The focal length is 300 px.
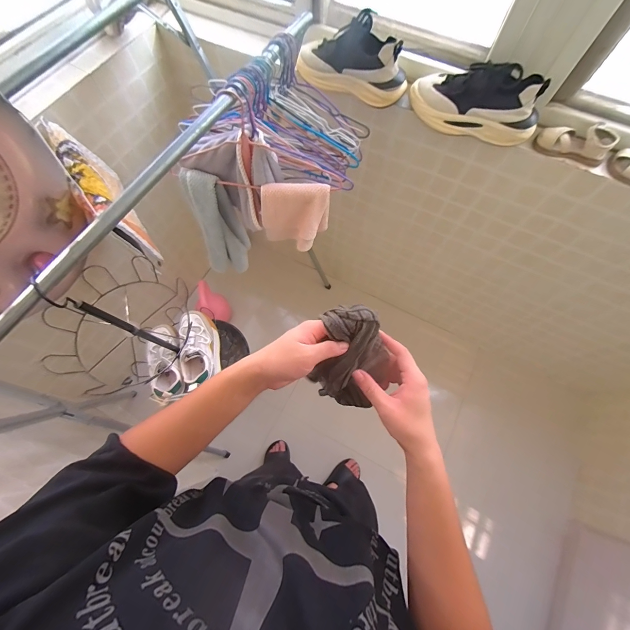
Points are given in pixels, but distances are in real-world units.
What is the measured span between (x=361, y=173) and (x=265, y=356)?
2.863ft

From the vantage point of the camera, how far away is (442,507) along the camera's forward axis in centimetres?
35.5

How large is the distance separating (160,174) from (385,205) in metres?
0.820

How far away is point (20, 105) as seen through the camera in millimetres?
738

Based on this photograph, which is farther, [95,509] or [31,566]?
[95,509]

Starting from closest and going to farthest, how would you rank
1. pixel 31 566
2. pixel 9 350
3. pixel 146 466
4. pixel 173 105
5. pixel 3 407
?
pixel 31 566, pixel 146 466, pixel 3 407, pixel 9 350, pixel 173 105

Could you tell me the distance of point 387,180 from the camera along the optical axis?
1021mm

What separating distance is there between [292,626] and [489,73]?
94.4cm

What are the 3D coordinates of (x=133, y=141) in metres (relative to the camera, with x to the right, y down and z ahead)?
(-0.632, -0.602, 1.050)

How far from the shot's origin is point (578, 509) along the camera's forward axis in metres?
1.406

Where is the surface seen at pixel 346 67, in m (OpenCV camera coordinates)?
(0.079, -0.626, 0.762)

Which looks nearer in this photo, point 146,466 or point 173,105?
point 146,466

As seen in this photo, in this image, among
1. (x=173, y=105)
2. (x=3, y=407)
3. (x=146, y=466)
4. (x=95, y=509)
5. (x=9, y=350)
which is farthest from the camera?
(x=173, y=105)

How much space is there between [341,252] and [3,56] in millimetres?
1194

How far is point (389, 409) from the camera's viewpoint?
381 mm

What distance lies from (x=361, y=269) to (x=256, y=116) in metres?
0.993

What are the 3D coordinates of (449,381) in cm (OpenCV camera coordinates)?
(70.8, 35.1, 158.8)

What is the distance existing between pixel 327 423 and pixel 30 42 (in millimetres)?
1654

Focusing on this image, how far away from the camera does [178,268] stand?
151.1 centimetres

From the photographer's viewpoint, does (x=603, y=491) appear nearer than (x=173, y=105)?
No

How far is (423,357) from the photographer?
5.543 ft

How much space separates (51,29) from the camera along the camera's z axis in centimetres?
79.9

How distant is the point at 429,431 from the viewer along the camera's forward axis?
368mm
